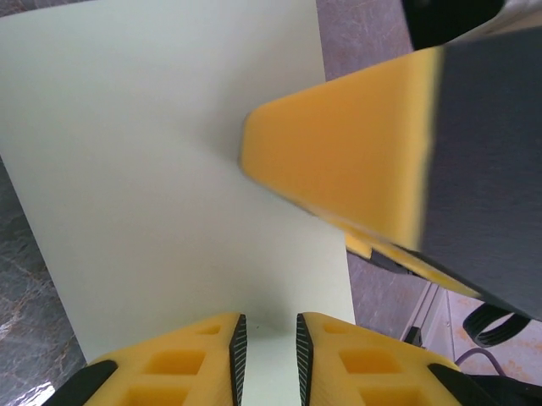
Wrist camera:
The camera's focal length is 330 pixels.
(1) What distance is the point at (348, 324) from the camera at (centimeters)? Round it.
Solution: Estimated at 8 centimeters.
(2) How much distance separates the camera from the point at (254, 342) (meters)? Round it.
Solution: Around 0.10 meters.
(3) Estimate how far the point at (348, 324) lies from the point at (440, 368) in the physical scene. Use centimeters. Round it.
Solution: Around 2 centimeters.
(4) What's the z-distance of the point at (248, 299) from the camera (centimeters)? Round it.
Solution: Around 11 centimeters.
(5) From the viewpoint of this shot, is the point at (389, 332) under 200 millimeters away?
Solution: No.
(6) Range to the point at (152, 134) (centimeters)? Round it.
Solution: About 10 centimeters from the camera.
